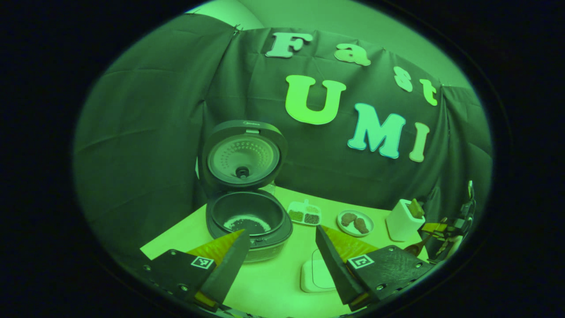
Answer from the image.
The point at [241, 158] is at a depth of 15.9 inches.
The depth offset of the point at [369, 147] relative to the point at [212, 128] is -4.4 inches.
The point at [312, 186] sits 34.9 inches from the camera.
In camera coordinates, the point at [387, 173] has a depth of 29.5 inches.
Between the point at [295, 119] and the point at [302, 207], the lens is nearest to the point at [302, 207].
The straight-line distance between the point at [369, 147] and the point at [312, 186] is 18.2 inches.
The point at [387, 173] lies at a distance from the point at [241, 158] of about 35.1 inches.
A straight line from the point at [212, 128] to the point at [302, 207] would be 31.8 inches long.
